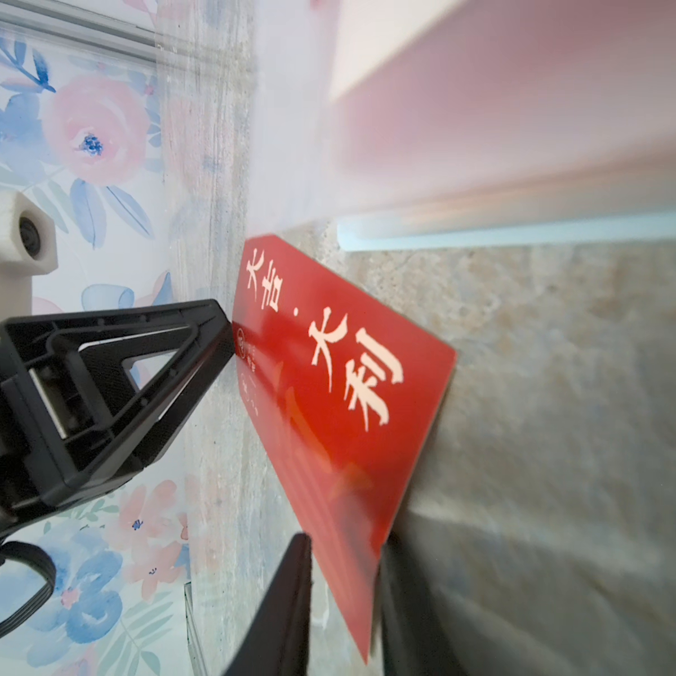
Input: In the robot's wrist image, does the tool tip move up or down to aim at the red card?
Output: up
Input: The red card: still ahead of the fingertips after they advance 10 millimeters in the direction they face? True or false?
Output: true
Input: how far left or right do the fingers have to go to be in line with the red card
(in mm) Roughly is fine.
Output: 3 millimeters to the left
